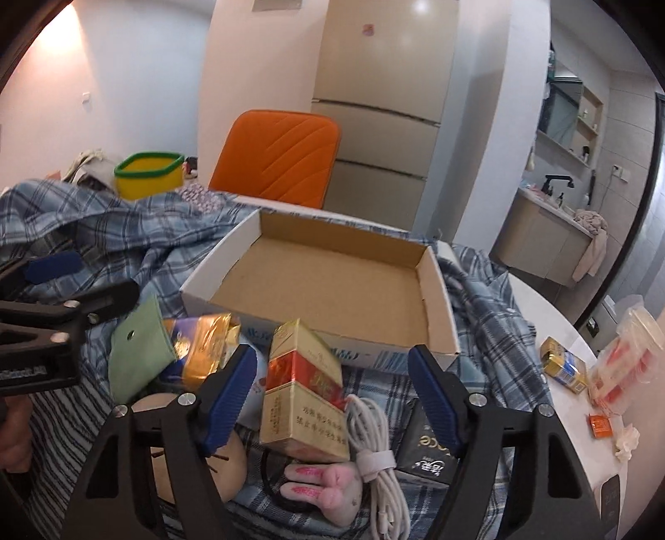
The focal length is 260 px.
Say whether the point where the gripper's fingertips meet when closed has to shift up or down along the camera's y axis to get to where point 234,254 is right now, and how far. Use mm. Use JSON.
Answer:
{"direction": "up", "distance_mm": 66}

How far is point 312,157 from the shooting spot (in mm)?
462

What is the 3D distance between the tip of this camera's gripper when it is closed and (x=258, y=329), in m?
0.090

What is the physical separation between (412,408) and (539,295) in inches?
15.77

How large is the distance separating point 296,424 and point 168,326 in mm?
128

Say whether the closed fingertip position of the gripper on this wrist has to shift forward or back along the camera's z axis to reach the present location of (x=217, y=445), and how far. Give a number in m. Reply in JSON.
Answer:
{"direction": "back", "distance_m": 0.069}

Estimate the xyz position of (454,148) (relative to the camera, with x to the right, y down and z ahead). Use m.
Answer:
(0.732, -0.787, 1.253)

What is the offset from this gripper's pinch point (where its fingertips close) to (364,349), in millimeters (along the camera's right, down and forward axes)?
(23, 16, 59)

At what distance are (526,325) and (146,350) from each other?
0.397m

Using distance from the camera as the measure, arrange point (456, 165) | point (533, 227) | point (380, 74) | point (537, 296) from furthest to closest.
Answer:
1. point (456, 165)
2. point (533, 227)
3. point (380, 74)
4. point (537, 296)

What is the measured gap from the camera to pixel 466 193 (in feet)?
3.512

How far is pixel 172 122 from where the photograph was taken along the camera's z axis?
217.4 cm

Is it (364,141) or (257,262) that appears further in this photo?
(364,141)

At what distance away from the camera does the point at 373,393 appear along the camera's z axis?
0.189 m

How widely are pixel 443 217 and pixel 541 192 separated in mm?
747

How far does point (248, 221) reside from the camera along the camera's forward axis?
308 millimetres

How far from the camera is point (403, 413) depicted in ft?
0.590

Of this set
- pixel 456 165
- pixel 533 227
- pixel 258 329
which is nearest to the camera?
pixel 258 329

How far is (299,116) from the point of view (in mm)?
469

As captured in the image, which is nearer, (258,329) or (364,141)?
(258,329)

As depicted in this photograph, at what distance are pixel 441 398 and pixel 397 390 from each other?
0.436 ft

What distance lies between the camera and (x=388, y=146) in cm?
90.6

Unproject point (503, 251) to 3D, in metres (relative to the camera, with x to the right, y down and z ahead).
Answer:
(0.966, -0.162, 1.208)

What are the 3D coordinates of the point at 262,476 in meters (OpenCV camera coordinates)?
(-0.042, 0.120, 0.117)

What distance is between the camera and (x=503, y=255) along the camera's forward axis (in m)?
1.204

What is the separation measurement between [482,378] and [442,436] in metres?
0.182
